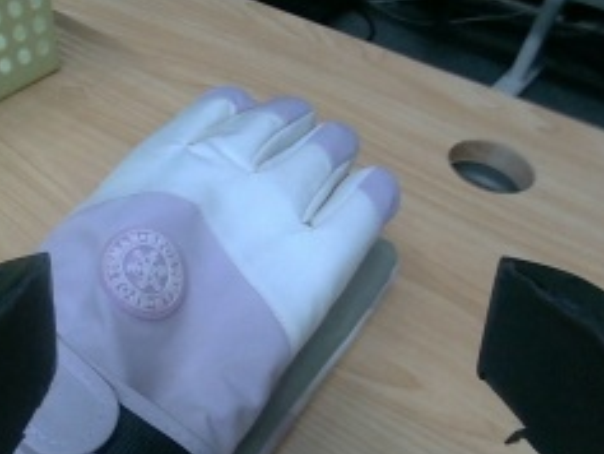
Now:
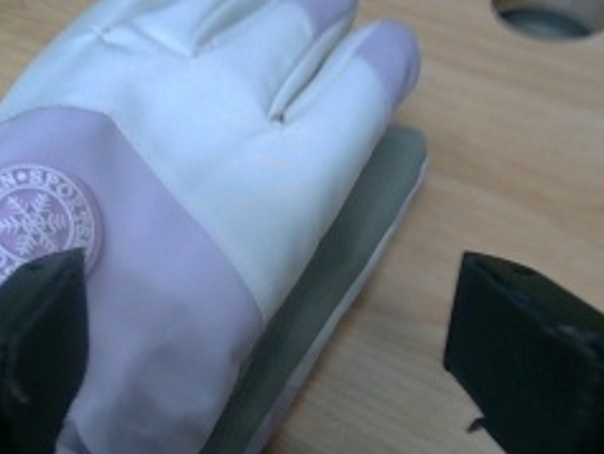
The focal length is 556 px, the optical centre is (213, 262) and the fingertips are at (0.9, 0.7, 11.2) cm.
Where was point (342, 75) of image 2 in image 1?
[349, 200]
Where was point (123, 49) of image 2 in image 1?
[206, 161]
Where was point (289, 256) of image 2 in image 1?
[311, 314]
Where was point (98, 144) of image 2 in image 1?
[188, 223]
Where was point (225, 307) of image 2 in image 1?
[268, 341]
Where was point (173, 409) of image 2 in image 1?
[233, 402]
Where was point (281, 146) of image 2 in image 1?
[309, 242]
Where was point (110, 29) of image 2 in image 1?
[194, 143]
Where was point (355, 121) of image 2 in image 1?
[357, 233]
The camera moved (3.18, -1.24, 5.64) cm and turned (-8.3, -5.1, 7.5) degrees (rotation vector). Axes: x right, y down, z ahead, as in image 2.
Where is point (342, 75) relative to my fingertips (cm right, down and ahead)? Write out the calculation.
Match in image 1: (349, 200)
Lens distortion: small
With the camera's turn undone = (349, 200) rotated by (8.3, 5.1, -7.5) degrees = (392, 92)
Parallax in x = 392 − 342 = 50 px
Pixels from centre = 392 − 213 = 179 px
Depth = (focal length × move right − pixels from centre × move ahead) / parallax = (556 × 3.18 − 179 × 5.64) / 50 = (1768.08 − 1009.56) / 50 = 758.52 / 50 = 15.2 cm
Right of the camera = (x − centre x) × depth / focal length = (342 − 213) × 15.2 / 556 = 3.5 cm
Down from the camera = (y − centre y) × depth / focal length = (75 − 262) × 15.2 / 556 = -5.1 cm
Offset = (right, down, depth) − fingertips = (3.5, -5.1, 15.2) − (0.9, 0.7, 11.2) = (2.6, -5.8, 4.0) cm
Would closing now pinch that exact spot? no
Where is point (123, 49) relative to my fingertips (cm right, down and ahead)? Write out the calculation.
Match in image 1: (206, 161)
Lens distortion: small
With the camera's turn undone = (206, 161) rotated by (8.3, 5.1, -7.5) degrees = (237, 73)
Parallax in x = 237 − 123 = 114 px
Pixels from centre = 237 − 213 = 24 px
Depth = (focal length × move right − pixels from centre × move ahead) / parallax = (556 × 3.18 − 24 × 5.64) / 114 = (1768.08 − 135.36) / 114 = 1632.72 / 114 = 14.3 cm
Right of the camera = (x − centre x) × depth / focal length = (123 − 213) × 14.3 / 556 = -2.3 cm
Down from the camera = (y − centre y) × depth / focal length = (49 − 262) × 14.3 / 556 = -5.5 cm
Offset = (right, down, depth) − fingertips = (-2.3, -5.5, 14.3) − (0.9, 0.7, 11.2) = (-3.2, -6.2, 3.1) cm
Would closing now pinch that exact spot? no
